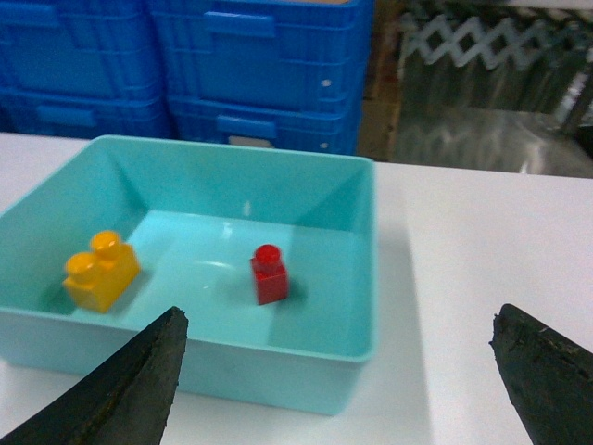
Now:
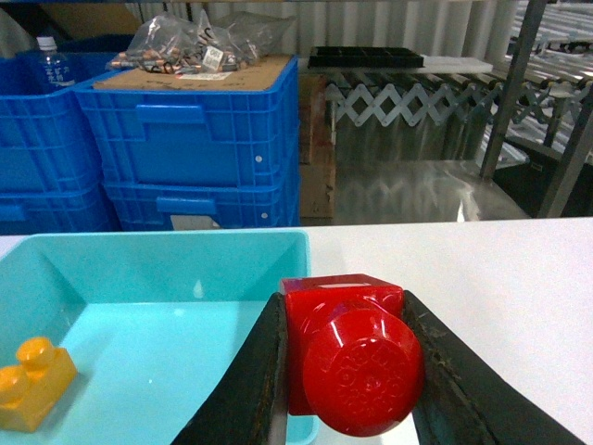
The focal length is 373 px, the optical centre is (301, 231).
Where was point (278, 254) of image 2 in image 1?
[340, 181]
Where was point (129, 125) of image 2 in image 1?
[196, 35]
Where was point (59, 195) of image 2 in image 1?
[126, 103]
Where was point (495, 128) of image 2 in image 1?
[589, 79]
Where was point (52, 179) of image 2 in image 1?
[120, 86]
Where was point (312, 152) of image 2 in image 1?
[378, 86]
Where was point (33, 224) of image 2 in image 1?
[101, 132]
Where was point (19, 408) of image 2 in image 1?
[94, 290]
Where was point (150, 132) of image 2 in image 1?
[218, 43]
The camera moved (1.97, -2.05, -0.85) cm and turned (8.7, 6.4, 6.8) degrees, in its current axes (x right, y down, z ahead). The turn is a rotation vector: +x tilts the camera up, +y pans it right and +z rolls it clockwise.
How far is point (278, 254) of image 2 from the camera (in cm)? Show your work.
In image 1: (340, 181)
Lens distortion: small
Corrected for the turn = (340, 181) rotated by (-8.7, -6.4, -6.8) degrees = (295, 236)
Parallax in y = 236 - 254 = -18 px
Pixels from centre = 236 - 231 = 5 px
Depth = (focal length * move down - pixels from centre * move ahead) / parallax = (373 * (-2.05) - 5 * (-0.85)) / (-18) = (-764.65 - (-4.25)) / (-18) = -760.4 / (-18) = 42.2 cm
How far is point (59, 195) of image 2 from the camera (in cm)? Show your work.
In image 1: (126, 103)
Lens distortion: small
Corrected for the turn = (126, 103) rotated by (-8.7, -6.4, -6.8) degrees = (69, 182)
Parallax in y = 182 - 195 = -13 px
Pixels from centre = 182 - 231 = -49 px
Depth = (focal length * move down - pixels from centre * move ahead) / parallax = (373 * (-2.05) - (-49) * (-0.85)) / (-13) = (-764.65 - 41.65) / (-13) = -806.3 / (-13) = 62.0 cm
